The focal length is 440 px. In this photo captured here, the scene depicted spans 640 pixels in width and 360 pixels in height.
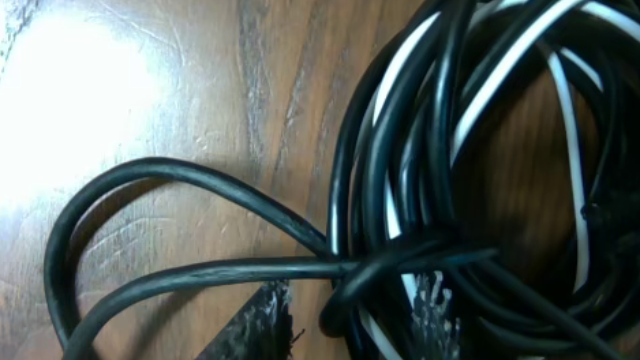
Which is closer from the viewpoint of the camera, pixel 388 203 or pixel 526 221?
pixel 388 203

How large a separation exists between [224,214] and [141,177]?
2.4cm

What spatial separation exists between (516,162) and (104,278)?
0.121 meters

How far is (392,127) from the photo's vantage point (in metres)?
0.100

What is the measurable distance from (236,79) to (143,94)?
25 mm

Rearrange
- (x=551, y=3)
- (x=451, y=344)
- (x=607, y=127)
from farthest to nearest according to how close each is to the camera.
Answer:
(x=607, y=127) > (x=551, y=3) > (x=451, y=344)

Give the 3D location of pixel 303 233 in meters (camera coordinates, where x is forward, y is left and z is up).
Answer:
(0.119, 0.004, -0.014)

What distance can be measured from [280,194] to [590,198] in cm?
8.3

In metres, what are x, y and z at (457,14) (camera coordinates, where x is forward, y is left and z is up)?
(0.096, -0.031, 0.037)

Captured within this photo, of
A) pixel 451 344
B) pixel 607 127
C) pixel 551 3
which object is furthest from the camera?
pixel 607 127

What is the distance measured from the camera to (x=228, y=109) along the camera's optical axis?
0.123 meters

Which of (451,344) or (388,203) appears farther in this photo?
(388,203)

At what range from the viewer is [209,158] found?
12.4cm

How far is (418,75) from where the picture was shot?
99 millimetres

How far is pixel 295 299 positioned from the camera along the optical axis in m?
0.127

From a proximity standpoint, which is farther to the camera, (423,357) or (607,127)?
(607,127)

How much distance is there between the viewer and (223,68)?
0.402ft

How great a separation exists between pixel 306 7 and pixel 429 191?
0.062 metres

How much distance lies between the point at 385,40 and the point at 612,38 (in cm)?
6.0

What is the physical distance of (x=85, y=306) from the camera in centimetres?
12.4

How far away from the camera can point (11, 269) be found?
0.123m

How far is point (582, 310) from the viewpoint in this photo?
124 millimetres

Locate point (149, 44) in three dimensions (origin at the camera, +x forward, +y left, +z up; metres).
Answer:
(0.121, 0.046, 0.037)
